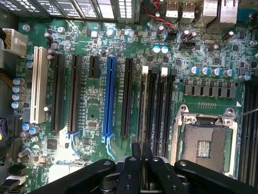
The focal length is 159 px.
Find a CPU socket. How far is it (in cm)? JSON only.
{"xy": [205, 141], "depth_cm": 18.8}
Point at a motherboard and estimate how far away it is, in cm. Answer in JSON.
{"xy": [120, 48], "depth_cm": 18.8}
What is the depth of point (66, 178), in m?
0.083
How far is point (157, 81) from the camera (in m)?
0.185
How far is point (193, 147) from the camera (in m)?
0.188
